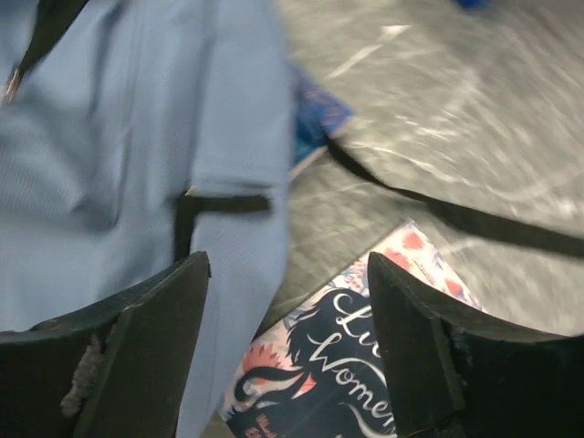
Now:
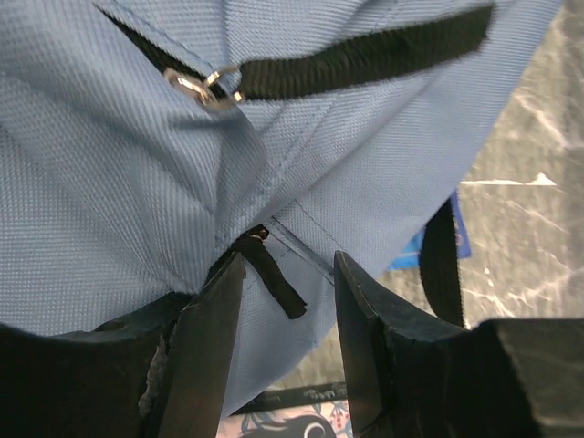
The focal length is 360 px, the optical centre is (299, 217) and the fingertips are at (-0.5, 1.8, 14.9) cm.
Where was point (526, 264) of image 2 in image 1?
[430, 91]
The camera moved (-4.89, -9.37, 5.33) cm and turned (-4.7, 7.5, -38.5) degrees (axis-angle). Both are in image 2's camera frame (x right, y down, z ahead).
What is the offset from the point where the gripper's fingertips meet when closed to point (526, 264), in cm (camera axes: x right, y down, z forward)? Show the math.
Same point in image 1: (430, 91)
Lens distortion: small
Without the rotation = (430, 91) rotated by (4.7, -7.5, 38.5) degrees = (441, 159)
Shift in y = 159 - 264 = -105 px
Pixels from centre = 159 - 217 = -58 px
Depth = (focal length * move down - pixels from centre * move ahead) / shift = (360 * (-9.37) - (-58) * 5.33) / (-105) = (-3373.2 - (-309.14)) / (-105) = -3064.06 / (-105) = 29.2 cm
Right of the camera: about 18.7 cm
Down from the camera: about 3.9 cm
Offset = (right, down, depth) - fingertips = (18.7, 3.9, 29.2) - (-0.5, 1.8, 14.9) = (19.2, 2.1, 14.3) cm
Is that point where the fingertips would close? no
